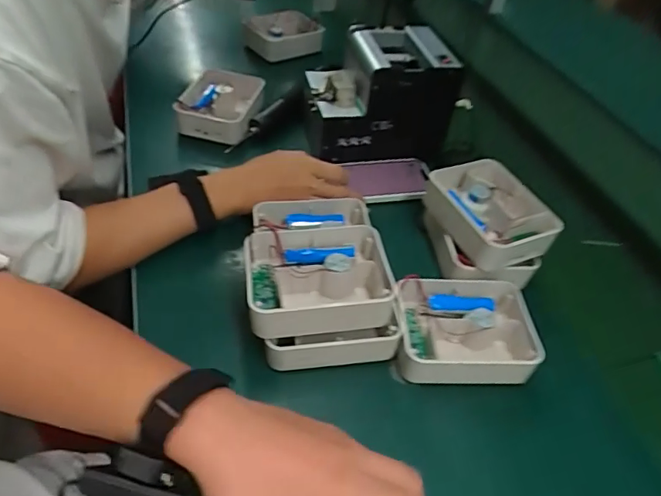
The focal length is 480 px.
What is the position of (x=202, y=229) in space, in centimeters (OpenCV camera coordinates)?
(-14.5, -2.1, 54.4)

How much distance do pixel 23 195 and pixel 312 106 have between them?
1.266 ft

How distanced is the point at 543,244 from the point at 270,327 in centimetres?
30.6

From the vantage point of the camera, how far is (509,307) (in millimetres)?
504

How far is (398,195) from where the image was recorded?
630 mm

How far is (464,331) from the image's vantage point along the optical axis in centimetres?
45.5

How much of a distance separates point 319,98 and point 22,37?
37.9 cm

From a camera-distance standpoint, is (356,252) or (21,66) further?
(356,252)

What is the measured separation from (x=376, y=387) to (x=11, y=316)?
359 mm

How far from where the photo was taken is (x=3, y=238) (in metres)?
0.377

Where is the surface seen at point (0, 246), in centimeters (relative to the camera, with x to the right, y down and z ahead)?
(-26.1, -0.1, 37.9)

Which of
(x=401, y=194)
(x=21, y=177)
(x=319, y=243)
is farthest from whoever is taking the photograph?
(x=401, y=194)

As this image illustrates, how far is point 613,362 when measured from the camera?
0.526 meters

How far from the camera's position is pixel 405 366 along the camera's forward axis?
441mm

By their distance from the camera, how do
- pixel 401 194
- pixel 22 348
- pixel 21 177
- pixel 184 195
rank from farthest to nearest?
pixel 401 194
pixel 184 195
pixel 21 177
pixel 22 348

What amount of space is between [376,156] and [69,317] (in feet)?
1.456

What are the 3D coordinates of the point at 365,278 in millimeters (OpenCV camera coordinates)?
(33, 29, 453)

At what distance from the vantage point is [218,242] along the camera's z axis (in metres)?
0.545

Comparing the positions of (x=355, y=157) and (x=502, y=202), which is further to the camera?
(x=355, y=157)

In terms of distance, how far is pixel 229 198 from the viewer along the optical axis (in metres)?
0.567

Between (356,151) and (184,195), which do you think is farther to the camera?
(356,151)

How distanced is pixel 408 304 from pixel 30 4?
1.346 ft

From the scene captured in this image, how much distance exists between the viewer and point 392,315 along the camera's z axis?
436mm
